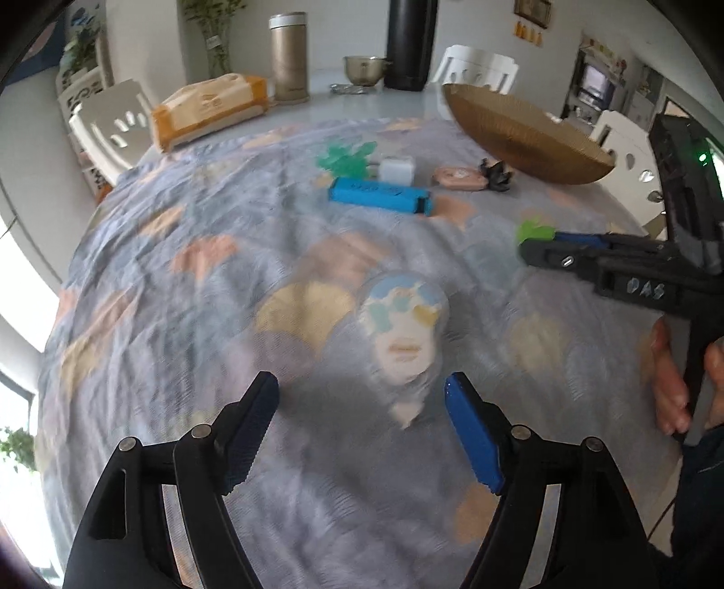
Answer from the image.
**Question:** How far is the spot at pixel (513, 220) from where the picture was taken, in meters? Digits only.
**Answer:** 0.214

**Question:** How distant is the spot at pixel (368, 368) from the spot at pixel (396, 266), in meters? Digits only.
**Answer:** 0.070

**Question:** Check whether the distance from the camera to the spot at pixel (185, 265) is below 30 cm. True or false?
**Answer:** true

